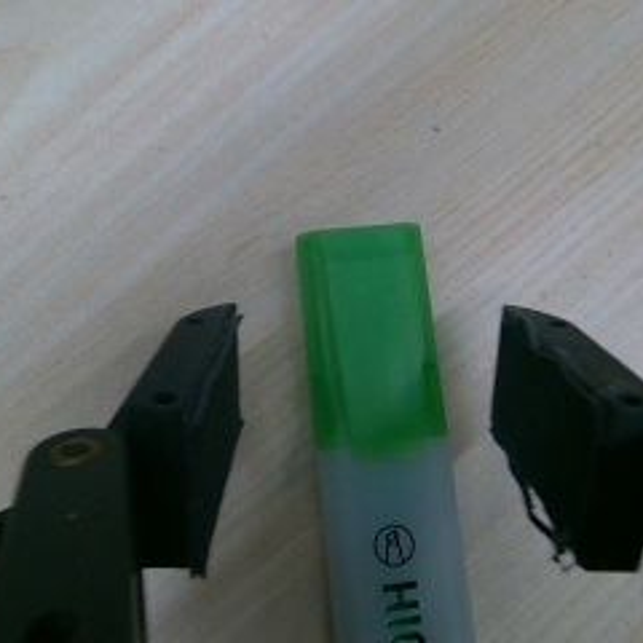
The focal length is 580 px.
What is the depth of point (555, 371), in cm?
7.8
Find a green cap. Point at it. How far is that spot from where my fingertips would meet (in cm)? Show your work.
Where the fingertips would meet: at (368, 360), depth ≈ 11.4 cm
Green cap: at (363, 285), depth ≈ 10.5 cm
Ahead = object depth − fingertip depth = 10.5 − 11.4 = -0.9 cm
Right of the fingertips ≈ -0.2 cm
Down from the fingertips ≈ -1.4 cm
Distance = √(ahead² + right² + down²) = √((-0.9)² + (-0.2)² + (-1.4)²) = 1.7 cm
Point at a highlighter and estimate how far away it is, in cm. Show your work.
Position in the image: (392, 529)
Opposite edges: (316, 446), (446, 429)
Size in pixels = √((446 − 316)² + (446 − 429)²) = 131 px
Physical size ≈ 2.3 cm
Distance from the camera = focal length × physical size / size in pixels = 580 × 2.3 / 131 = 10.2 cm
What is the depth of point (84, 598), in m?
0.048
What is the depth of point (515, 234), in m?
0.123
